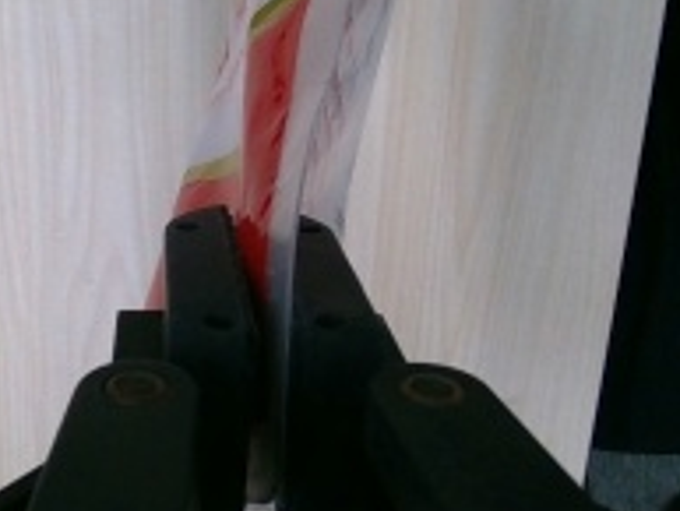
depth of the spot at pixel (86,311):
39 cm
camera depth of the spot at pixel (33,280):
39 cm
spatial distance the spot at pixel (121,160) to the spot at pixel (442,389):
32 cm
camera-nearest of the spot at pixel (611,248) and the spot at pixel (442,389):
the spot at pixel (442,389)
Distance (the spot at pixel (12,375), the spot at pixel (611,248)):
31 cm
